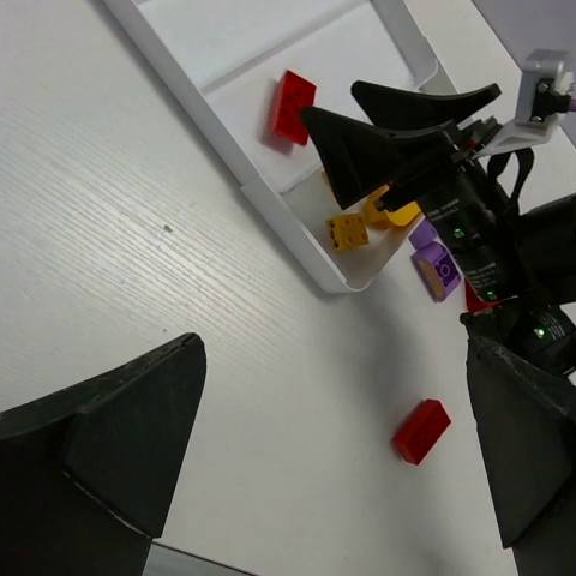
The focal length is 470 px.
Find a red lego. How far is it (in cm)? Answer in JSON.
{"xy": [427, 420], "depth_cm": 49.3}
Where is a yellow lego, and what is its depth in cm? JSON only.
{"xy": [348, 231], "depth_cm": 44.9}
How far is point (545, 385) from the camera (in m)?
0.098
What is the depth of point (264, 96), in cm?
42.2
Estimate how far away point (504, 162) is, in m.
0.354
